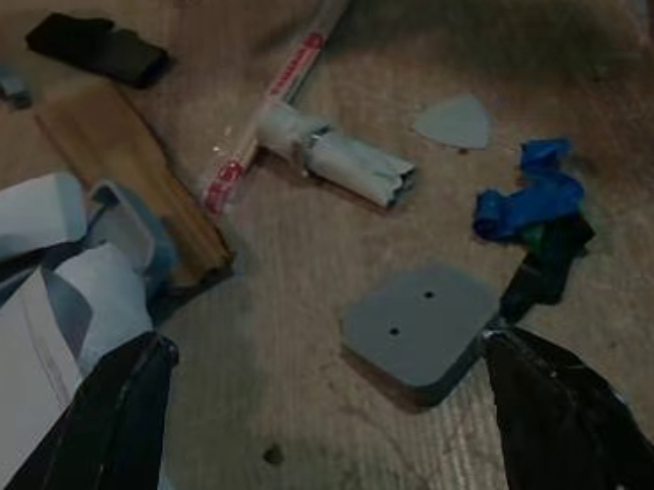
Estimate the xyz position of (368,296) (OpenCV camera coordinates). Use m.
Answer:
(0.015, 0.018, 0.254)

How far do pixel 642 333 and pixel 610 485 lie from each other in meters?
0.188

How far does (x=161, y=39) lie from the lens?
0.361 meters

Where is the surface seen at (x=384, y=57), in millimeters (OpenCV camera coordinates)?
(27, -89, 340)

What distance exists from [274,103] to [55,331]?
160 mm

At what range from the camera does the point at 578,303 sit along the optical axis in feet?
0.836

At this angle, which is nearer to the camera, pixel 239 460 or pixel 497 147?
pixel 239 460

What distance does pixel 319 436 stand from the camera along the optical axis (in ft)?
0.757

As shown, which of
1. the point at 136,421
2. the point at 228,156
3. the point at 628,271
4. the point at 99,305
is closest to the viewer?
the point at 136,421

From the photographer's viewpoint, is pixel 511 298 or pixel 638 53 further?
pixel 638 53

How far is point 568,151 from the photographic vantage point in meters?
0.297

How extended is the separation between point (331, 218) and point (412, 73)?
0.301 feet

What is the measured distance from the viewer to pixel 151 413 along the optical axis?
9.2 centimetres

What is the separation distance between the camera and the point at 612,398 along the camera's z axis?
3.42 inches

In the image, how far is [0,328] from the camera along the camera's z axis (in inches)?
6.56

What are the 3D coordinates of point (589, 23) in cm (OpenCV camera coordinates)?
(12.4, -10.4, 34.4)

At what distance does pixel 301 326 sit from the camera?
0.256 metres

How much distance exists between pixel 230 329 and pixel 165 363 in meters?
0.158

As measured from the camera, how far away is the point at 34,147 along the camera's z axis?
322 millimetres

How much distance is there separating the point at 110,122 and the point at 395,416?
18.6 cm

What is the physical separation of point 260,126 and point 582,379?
22.6cm

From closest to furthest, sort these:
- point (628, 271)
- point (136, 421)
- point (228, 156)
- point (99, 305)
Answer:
1. point (136, 421)
2. point (99, 305)
3. point (628, 271)
4. point (228, 156)
